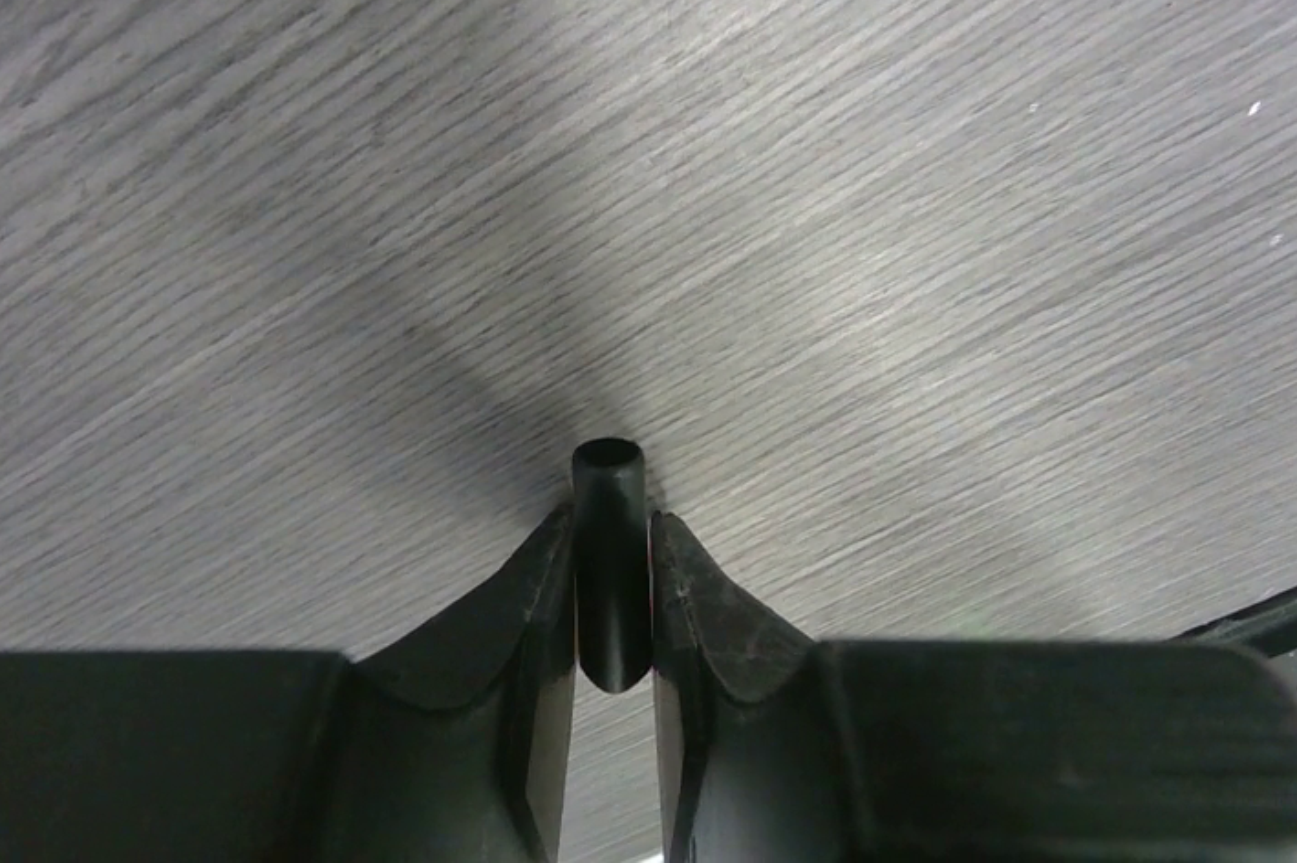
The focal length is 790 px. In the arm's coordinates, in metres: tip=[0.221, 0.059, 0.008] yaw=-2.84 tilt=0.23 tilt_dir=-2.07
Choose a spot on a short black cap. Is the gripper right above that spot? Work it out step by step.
Short black cap: at (611, 598)
Spot straight below the gripper: (610, 523)
Offset right in the picture ≈ -0.004 m
Offset up in the picture ≈ 0.011 m (measured parallel to the ground, though from here the point appears below the landing spot)
Picture right, in the arm's axes = (cos(yaw), sin(yaw)) = (cos(-2.84), sin(-2.84)) = (-0.955, -0.297)
Picture up, in the arm's axes = (-sin(yaw), cos(yaw)) = (0.297, -0.955)
Move = offset right × picture right + offset up × picture up = -0.004 × (-0.955, -0.297) + 0.011 × (0.297, -0.955) = (0.007, -0.009) m
New position = tip + move = (0.221, 0.059) + (0.007, -0.009) = (0.228, 0.050) m
Length of the move = √(0.007² + (-0.009)²) = 0.011 m
Lined up (within 0.02 m)? 0.011 < 0.02, so yes
